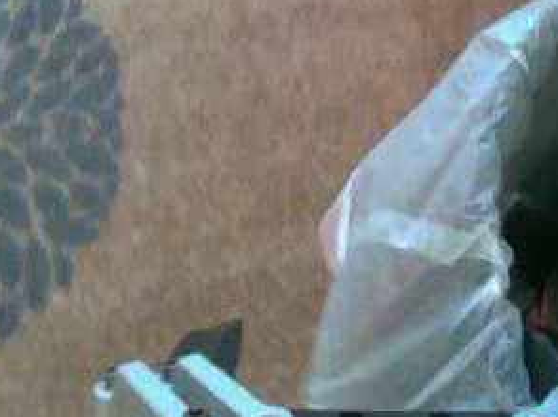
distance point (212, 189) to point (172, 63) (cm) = 9.3
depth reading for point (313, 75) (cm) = 51.1
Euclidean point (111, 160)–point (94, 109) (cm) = 3.8
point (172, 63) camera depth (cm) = 52.1
